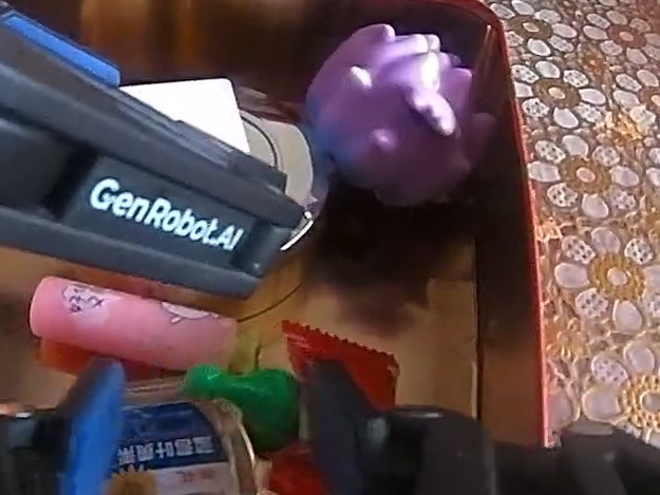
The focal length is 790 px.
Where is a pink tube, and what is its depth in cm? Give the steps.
Location: (131, 321)
Endpoints: (31, 305), (232, 351)
Apparent span = √((232 - 31)² + (351 - 305)²) = 206 px
Real span ≈ 5.3 cm
Depth = focal length × real span / apparent span = 790 × 5.3 / 206 = 20.3 cm
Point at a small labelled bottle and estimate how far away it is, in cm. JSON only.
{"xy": [178, 463], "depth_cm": 16.6}
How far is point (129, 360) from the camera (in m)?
0.196
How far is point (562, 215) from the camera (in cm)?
25.3
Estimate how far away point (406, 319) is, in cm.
21.4
